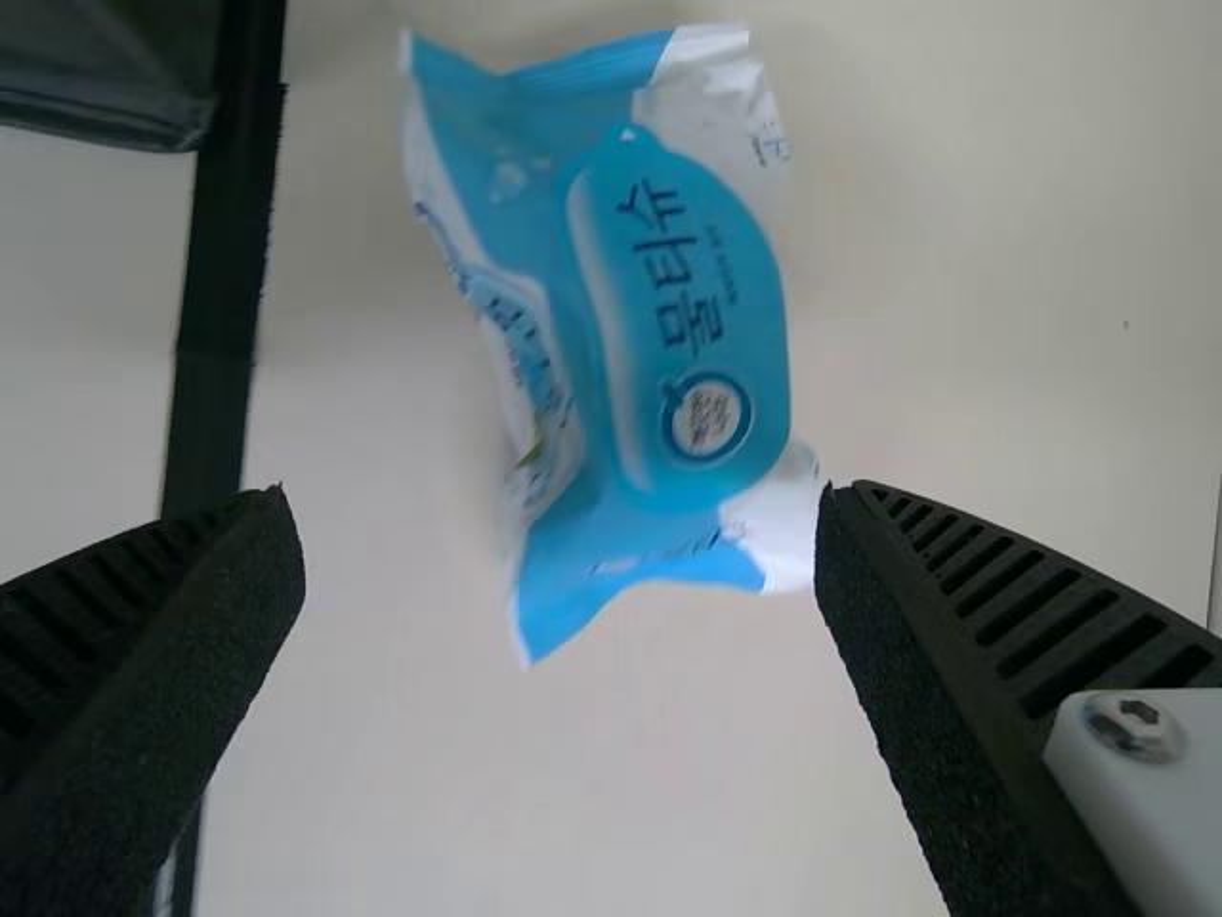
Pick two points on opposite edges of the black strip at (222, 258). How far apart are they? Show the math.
True size ≈ 1.8 cm
Edges: (188, 254), (264, 263)
Size in the image = √((264 - 188)² + (263 - 254)²) = 77 px
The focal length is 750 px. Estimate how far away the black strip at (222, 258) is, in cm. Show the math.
Depth = focal length × true size / size in the image = 750 × 1.8 / 77 = 17.5 cm
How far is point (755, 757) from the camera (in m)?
0.219
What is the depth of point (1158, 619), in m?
0.076
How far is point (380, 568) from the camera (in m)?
0.198
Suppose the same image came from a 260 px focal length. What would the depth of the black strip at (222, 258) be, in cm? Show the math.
Depth = focal length × true size / size in the image = 260 × 1.8 / 77 = 6.1 cm
